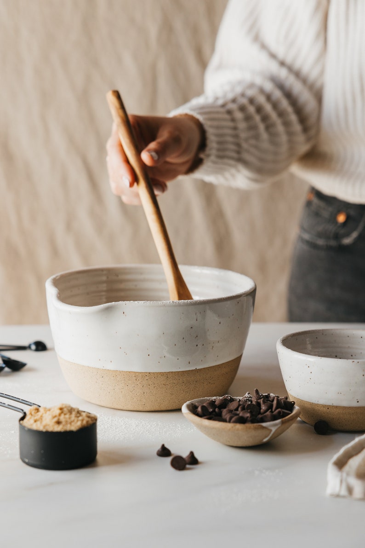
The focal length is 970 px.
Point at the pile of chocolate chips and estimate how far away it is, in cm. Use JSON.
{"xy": [245, 408], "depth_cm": 87.9}
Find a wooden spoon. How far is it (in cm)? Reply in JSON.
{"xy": [148, 200], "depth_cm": 106.9}
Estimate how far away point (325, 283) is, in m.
1.527
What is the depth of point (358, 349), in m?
0.993
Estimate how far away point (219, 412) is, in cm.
88.1
